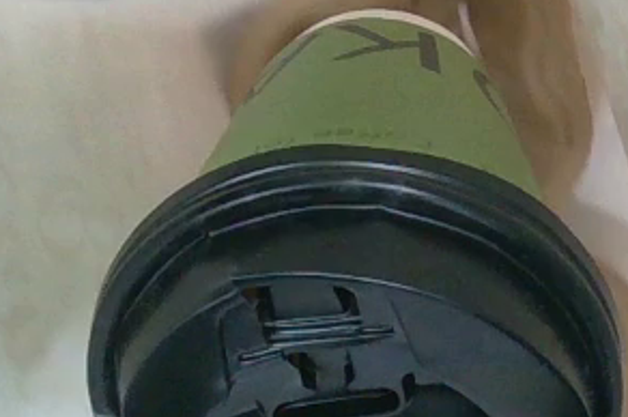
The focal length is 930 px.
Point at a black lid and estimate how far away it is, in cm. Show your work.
Pixel: (355, 357)
Endpoints: (91, 378), (618, 378)
Size in the image = 618 - 91 = 527 px
True size: about 8.1 cm
Depth = focal length * true size / size in the image = 930 * 8.1 / 527 = 14.3 cm
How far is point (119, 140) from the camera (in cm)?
31.9
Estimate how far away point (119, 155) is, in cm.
31.9
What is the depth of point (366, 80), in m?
0.177
